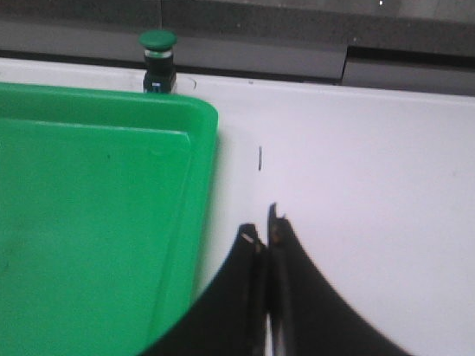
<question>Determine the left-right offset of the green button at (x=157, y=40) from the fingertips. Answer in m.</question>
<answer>Left 0.10 m.</answer>
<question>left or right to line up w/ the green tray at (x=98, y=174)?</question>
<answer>Left.</answer>
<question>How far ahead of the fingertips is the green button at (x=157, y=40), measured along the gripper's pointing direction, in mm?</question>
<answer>Approx. 330 mm.</answer>
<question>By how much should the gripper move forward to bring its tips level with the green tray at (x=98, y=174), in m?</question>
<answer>Approx. 0.23 m.</answer>
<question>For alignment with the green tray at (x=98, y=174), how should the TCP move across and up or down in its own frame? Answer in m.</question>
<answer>Left 0.14 m, down 0.08 m.</answer>
